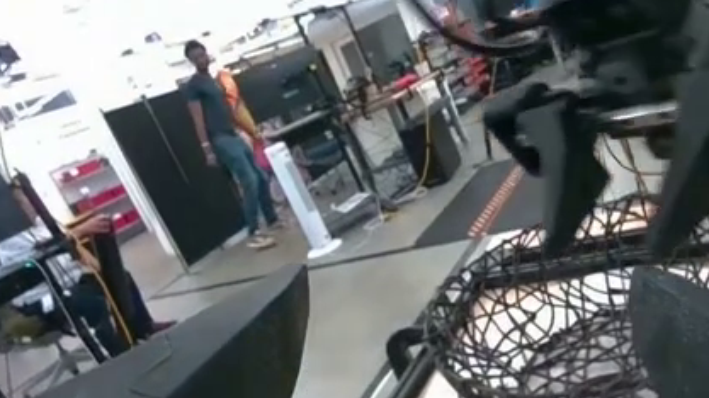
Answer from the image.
how far away is point (x=572, y=235) from the camera in this shot
[m] Tell me briefly.

0.26 m or so.

How far is point (x=310, y=62) located from point (x=572, y=235) (m)? Tell me briefly.

Straight line: 4.21 m.

Give the 3D distance separating point (x=398, y=298) and point (x=448, y=334). [m] Tell me briefly.

Looks like 2.42 m.

